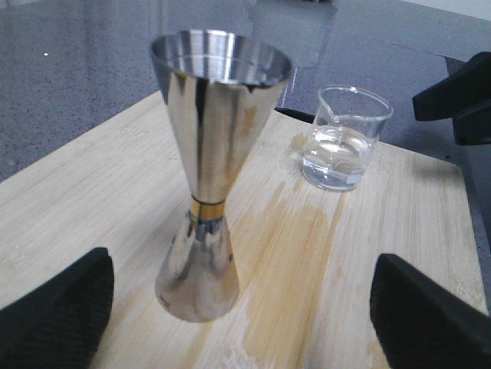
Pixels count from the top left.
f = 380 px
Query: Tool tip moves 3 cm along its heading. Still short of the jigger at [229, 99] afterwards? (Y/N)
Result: N
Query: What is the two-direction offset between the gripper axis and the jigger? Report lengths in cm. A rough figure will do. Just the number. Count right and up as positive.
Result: (0, 5)
